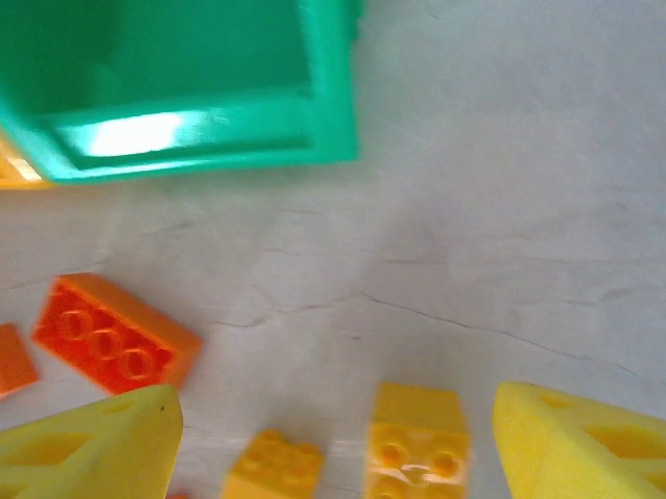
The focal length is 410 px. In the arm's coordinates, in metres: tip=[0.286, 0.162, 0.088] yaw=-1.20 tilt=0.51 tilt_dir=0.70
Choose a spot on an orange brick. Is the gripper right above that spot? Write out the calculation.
Orange brick: pixel (111, 337)
Spot straight below the gripper: (366, 339)
Offset right in the image ≈ -0.104 m
Offset up in the image ≈ 0.001 m
Image right, in the arm's axes = (cos(yaw), sin(yaw)) = (cos(-1.20), sin(-1.20)) = (0.362, -0.932)
Image up, in the arm's axes = (-sin(yaw), cos(yaw)) = (0.932, 0.362)
Move = offset right * image right + offset up * image up = -0.104 * (0.362, -0.932) + 0.001 * (0.932, 0.362) = (-0.037, 0.097) m
Target = tip + move = (0.286, 0.162) + (-0.037, 0.097) = (0.249, 0.259) m
Distance to move = sqrt((-0.037)^2 + 0.097^2) = 0.104 m
Lined up (within 0.02 m)? 0.104 >= 0.02, so no
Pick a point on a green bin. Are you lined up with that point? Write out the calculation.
Green bin: pixel (121, 88)
Spot straight below the gripper: (366, 339)
Offset right in the image ≈ -0.106 m
Offset up in the image ≈ 0.109 m
Image right, in the arm's axes = (cos(yaw), sin(yaw)) = (cos(-1.20), sin(-1.20)) = (0.362, -0.932)
Image up, in the arm's axes = (-sin(yaw), cos(yaw)) = (0.932, 0.362)
Move = offset right * image right + offset up * image up = -0.106 * (0.362, -0.932) + 0.109 * (0.932, 0.362) = (0.063, 0.138) m
Target = tip + move = (0.286, 0.162) + (0.063, 0.138) = (0.349, 0.300) m
Distance to move = sqrt(0.063^2 + 0.138^2) = 0.152 m
Lined up (within 0.02 m)? 0.152 >= 0.02, so no
